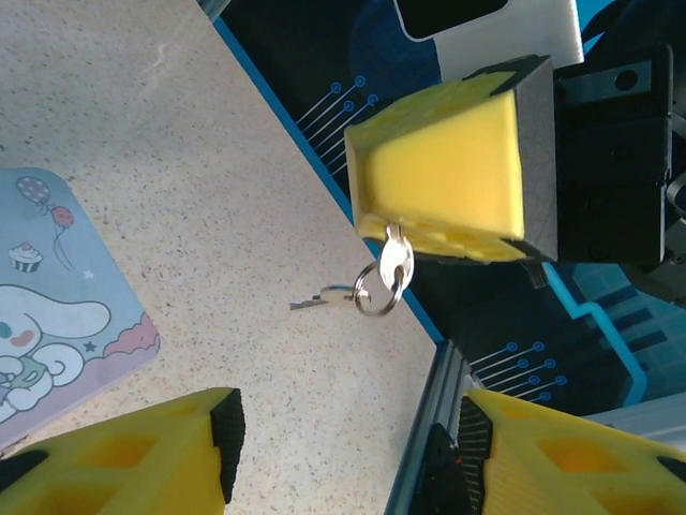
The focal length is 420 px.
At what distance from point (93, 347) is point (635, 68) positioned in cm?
25.6

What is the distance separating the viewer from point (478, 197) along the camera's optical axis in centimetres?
9.5

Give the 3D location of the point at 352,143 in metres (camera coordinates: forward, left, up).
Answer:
(0.101, -0.002, 0.027)

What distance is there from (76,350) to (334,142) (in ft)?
1.942

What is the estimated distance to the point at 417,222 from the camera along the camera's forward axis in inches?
3.83

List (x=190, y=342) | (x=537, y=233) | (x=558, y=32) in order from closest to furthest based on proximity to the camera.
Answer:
(x=537, y=233)
(x=558, y=32)
(x=190, y=342)

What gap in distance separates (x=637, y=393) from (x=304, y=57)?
0.783 meters

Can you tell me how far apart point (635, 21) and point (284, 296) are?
376mm

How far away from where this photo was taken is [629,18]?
179 millimetres

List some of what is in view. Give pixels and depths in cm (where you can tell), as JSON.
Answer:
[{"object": "small silver key", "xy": [393, 259], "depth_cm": 10.6}, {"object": "ring", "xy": [375, 292]}, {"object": "tin box", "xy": [48, 300], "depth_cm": 20.6}]

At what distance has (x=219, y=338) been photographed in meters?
0.369

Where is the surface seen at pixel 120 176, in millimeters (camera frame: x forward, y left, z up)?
(376, 202, 73)

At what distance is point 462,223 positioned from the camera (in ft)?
0.316

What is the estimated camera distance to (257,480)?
1.077 feet

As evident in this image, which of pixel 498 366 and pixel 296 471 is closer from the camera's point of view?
pixel 296 471

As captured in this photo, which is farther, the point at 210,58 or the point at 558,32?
the point at 210,58

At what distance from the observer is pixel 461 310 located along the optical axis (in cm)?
73.8

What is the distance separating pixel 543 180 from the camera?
11.1 centimetres
